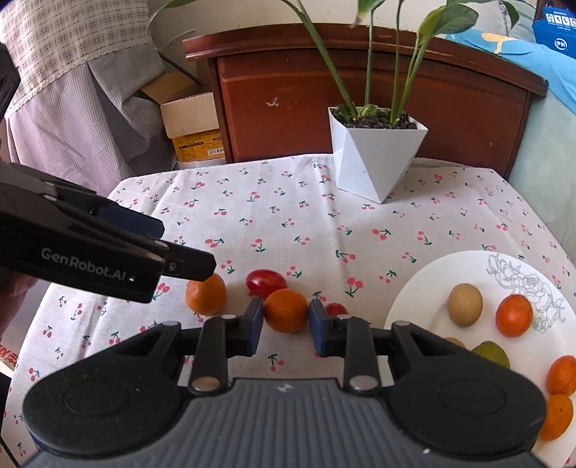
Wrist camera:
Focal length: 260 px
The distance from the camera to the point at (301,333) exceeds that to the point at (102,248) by 9.3 cm.
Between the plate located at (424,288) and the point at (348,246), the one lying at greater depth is the point at (348,246).
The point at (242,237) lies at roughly 24.4 cm from the camera.
